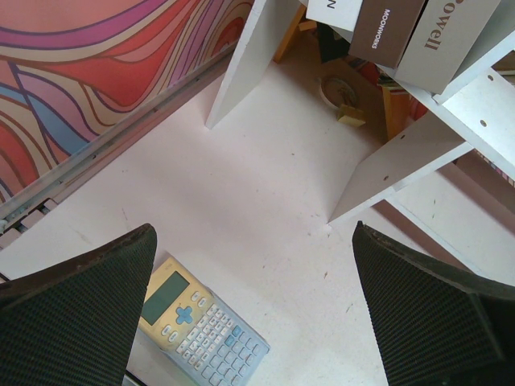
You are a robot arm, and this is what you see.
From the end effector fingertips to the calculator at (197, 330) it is 25 centimetres.
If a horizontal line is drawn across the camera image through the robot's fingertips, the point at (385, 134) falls above it.
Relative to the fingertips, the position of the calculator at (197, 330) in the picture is lower.
